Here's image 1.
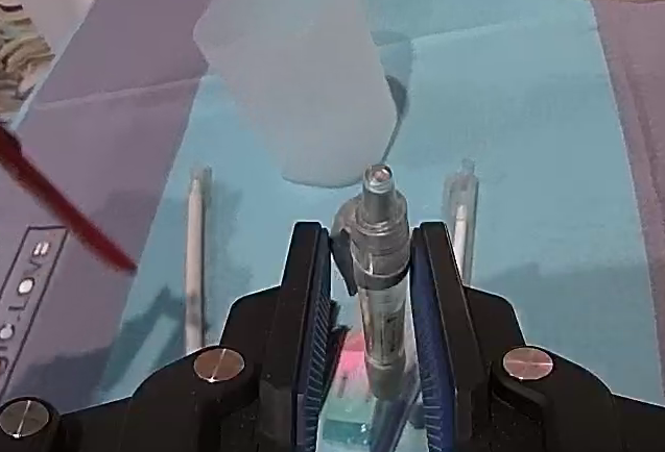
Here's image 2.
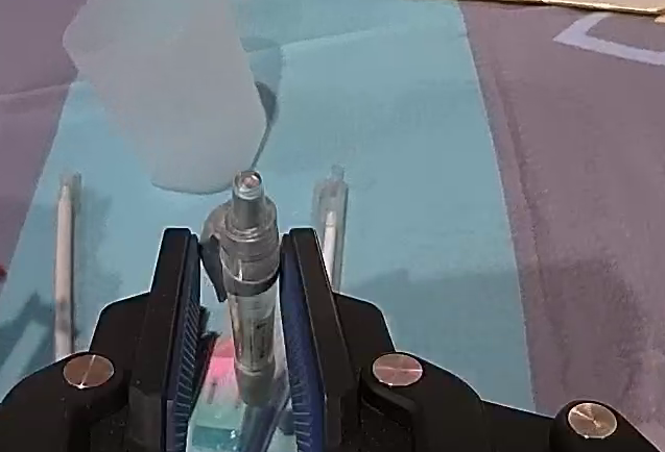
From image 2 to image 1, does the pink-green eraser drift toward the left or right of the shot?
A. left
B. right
B
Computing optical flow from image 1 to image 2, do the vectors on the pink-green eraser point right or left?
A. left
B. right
A
